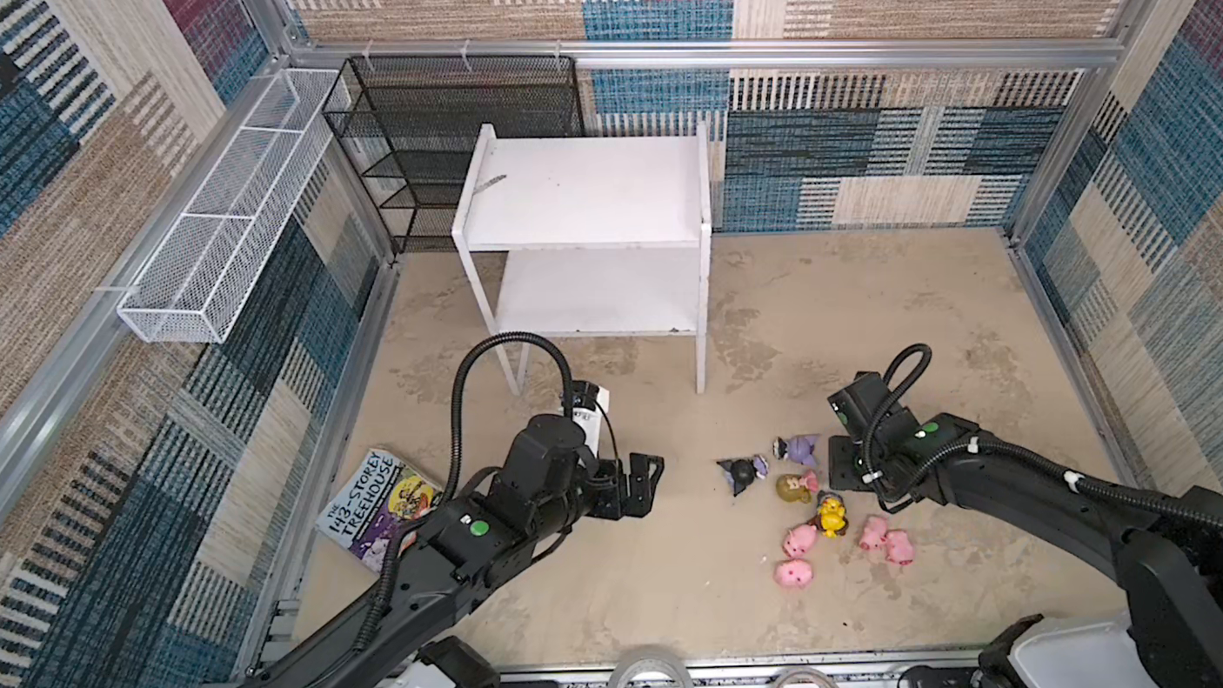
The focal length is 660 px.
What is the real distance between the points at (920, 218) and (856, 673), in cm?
80.5
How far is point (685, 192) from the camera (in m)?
0.811
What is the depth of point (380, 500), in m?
0.893
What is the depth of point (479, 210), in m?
0.812
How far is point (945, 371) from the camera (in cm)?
105.5
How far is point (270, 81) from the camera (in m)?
0.895
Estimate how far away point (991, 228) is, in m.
1.263
